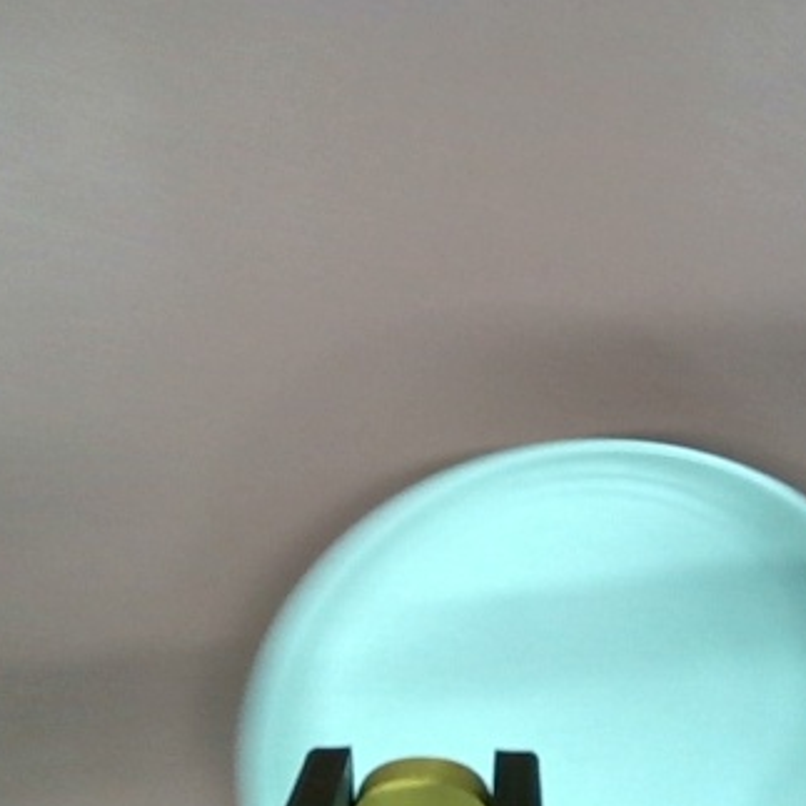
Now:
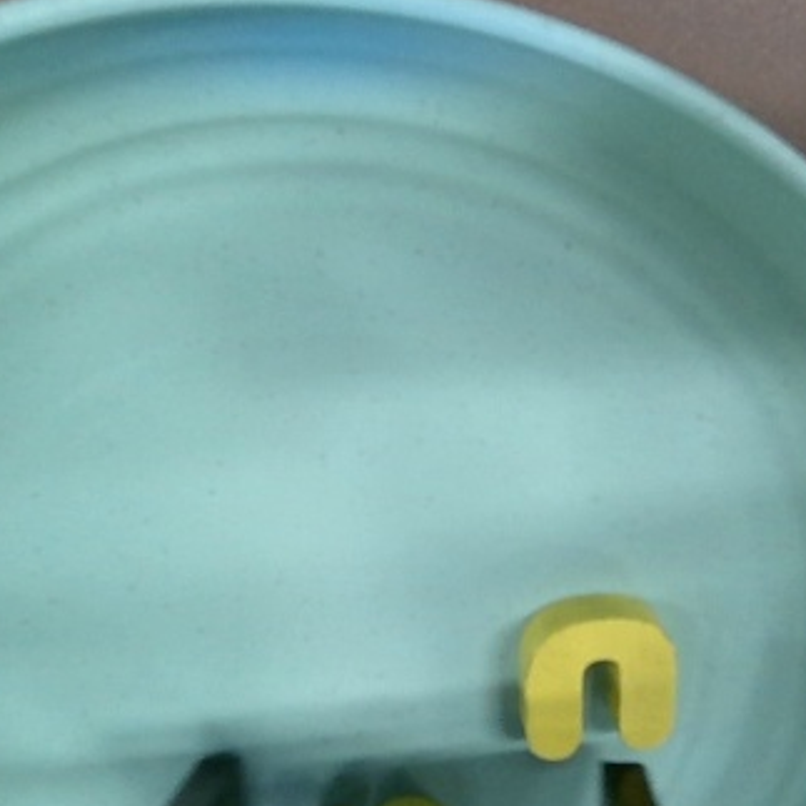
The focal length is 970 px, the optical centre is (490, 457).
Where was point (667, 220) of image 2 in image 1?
[748, 513]
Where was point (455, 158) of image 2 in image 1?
[656, 490]
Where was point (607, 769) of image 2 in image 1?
on the gripper
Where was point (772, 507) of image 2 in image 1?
[802, 636]
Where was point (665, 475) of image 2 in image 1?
[749, 622]
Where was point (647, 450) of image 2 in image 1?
[741, 610]
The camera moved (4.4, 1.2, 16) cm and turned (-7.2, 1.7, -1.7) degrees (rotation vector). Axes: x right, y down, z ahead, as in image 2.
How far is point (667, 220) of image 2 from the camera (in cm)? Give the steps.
Match in image 1: (748, 513)
Lens distortion: small
With the camera's turn undone = (748, 513) rotated by (7.2, -1.7, 1.7) degrees = (717, 398)
Disparity in y = 398 - 220 = 178 px
Pixels from centre = 398 - 457 = -59 px
Depth = (focal length * move down - pixels from centre * move ahead) / disparity = (970 * 1.2 - (-59) * 16) / 178 = (1164 - (-944)) / 178 = 2108 / 178 = 11.8 cm
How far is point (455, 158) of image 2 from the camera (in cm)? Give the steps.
Match in image 1: (656, 490)
Lens distortion: small
With the camera's turn undone = (656, 490) rotated by (7.2, -1.7, 1.7) degrees = (628, 372)
Disparity in y = 372 - 158 = 214 px
Pixels from centre = 372 - 457 = -85 px
Depth = (focal length * move down - pixels from centre * move ahead) / disparity = (970 * 1.2 - (-85) * 16) / 214 = (1164 - (-1360)) / 214 = 2524 / 214 = 11.8 cm
